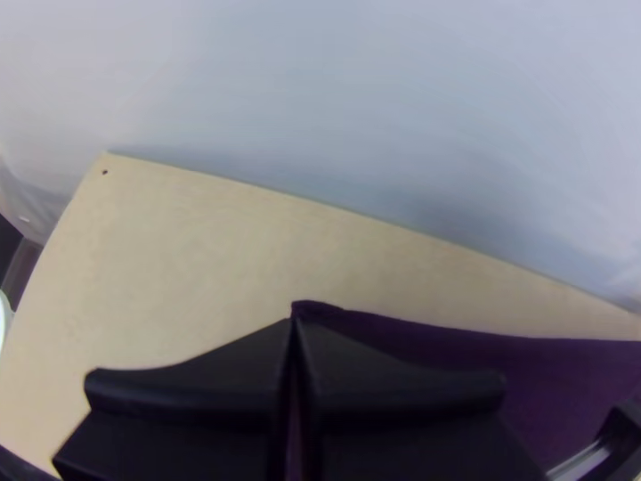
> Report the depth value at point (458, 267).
Maybe 288 millimetres.
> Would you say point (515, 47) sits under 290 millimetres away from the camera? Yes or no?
Yes.
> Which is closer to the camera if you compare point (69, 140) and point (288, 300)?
Pretty sure it's point (288, 300).
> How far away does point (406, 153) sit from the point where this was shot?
255 millimetres or so.
